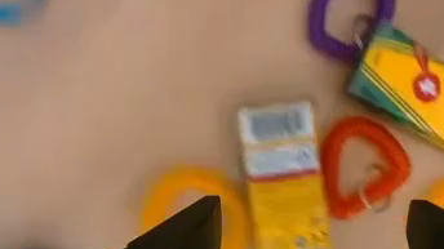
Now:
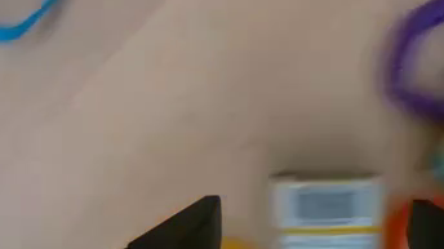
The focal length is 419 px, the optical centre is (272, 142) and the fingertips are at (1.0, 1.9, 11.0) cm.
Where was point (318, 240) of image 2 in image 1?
[270, 151]
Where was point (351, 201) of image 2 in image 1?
[291, 120]
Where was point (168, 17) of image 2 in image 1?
out of view
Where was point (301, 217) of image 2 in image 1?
[255, 135]
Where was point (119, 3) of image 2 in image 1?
out of view
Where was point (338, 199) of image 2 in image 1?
[281, 120]
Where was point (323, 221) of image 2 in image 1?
[271, 136]
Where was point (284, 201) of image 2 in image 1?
[242, 126]
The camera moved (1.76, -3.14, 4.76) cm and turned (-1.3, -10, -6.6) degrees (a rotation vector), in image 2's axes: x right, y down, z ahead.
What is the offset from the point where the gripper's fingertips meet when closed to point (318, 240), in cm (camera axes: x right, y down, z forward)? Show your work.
Match in image 1: (270, 151)
Lens distortion: small
Without the rotation = (270, 151) rotated by (1.3, 10, 6.6) degrees = (343, 146)
Shift in y = 146 − 240 = -94 px
Pixels from centre = 146 − 142 = 4 px
Depth = (focal length × move down − pixels from centre × move ahead) / shift = (419 × (-3.14) − 4 × 4.76) / (-94) = (-1315.66 − 19.04) / (-94) = -1334.7 / (-94) = 14.2 cm
Right of the camera = (x − centre x) × depth / focal length = (318 − 272) × 14.2 / 419 = 1.6 cm
Down from the camera = (y − centre y) × depth / focal length = (240 − 142) × 14.2 / 419 = 3.3 cm
Offset = (right, down, depth) − fingertips = (1.6, 3.3, 14.2) − (1.0, 1.9, 11.0) = (0.6, 1.4, 3.2) cm
Would closing now pinch that exact spot? no
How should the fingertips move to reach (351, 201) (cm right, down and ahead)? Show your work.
Match in image 1: (291, 120)
Lens distortion: small
Without the rotation = (291, 120) rotated by (1.3, 10, 6.6) degrees = (369, 116)
Shift in y = 116 − 201 = -85 px
Pixels from centre = 116 − 142 = -26 px
Depth = (focal length × move down − pixels from centre × move ahead) / shift = (419 × (-3.14) − (-26) × 4.76) / (-85) = (-1315.66 − (-123.76)) / (-85) = -1191.9 / (-85) = 14.0 cm
Right of the camera = (x − centre x) × depth / focal length = (351 − 272) × 14.0 / 419 = 2.6 cm
Down from the camera = (y − centre y) × depth / focal length = (201 − 142) × 14.0 / 419 = 2.0 cm
Offset = (right, down, depth) − fingertips = (2.6, 2.0, 14.0) − (1.0, 1.9, 11.0) = (1.6, 0.1, 3.0) cm
Would closing now pinch that exact spot? no
